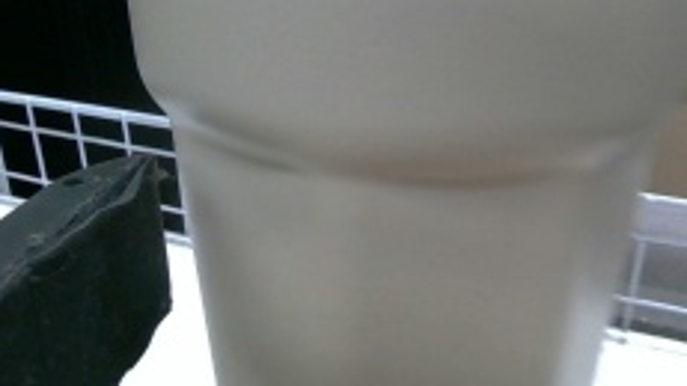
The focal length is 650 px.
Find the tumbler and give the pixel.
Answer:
(408, 146)

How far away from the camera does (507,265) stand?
88mm

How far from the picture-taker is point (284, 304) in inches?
3.86

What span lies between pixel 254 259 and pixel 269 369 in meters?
0.02

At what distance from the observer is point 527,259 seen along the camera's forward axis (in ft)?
0.29

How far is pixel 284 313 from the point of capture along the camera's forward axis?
99 mm

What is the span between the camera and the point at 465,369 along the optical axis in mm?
95

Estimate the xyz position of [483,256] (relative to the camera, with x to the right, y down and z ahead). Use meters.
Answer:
(0.019, 0.009, 0.087)

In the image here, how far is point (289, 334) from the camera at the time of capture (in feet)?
0.33

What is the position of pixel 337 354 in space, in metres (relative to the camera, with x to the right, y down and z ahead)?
(0.000, 0.023, 0.098)

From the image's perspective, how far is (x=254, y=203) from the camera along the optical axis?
0.09 m

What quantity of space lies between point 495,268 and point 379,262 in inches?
0.62

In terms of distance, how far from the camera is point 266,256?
9.6 centimetres
